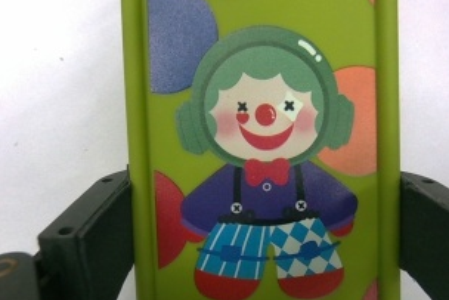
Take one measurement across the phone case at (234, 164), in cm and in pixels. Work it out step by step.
True size ≈ 6.8 cm
Endpoints: (130, 166), (397, 162)
Size in the image = sqrt((397 - 130)^2 + (166 - 162)^2) = 267 px
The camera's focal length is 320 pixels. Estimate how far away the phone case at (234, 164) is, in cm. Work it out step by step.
Distance from the camera = focal length * true size / size in the image = 320 * 6.8 / 267 = 8.1 cm
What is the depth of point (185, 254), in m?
0.08
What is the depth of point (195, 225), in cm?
8.2
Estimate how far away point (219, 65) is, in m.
0.08
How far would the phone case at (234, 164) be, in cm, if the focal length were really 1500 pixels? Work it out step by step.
Distance from the camera = focal length * true size / size in the image = 1500 * 6.8 / 267 = 38.2 cm
